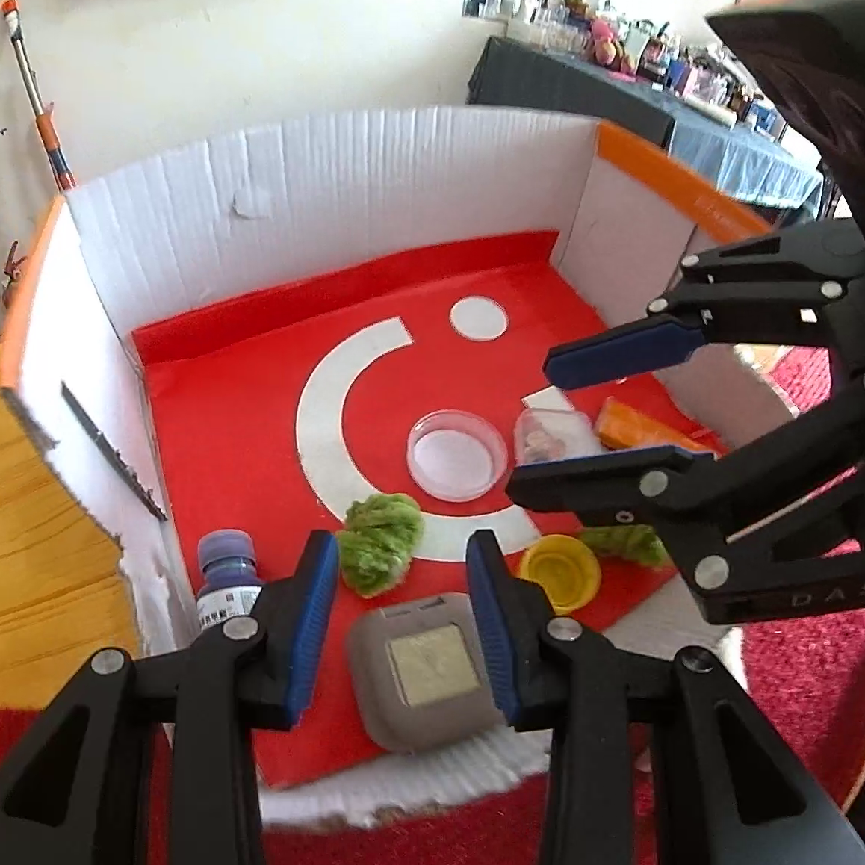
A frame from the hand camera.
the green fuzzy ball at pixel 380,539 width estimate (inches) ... 1
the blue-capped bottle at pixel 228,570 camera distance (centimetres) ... 14
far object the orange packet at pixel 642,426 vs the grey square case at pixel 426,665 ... orange packet
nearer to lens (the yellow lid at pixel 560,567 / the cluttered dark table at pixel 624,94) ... yellow lid
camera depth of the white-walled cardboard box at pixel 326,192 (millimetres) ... 191
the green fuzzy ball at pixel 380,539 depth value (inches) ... 6
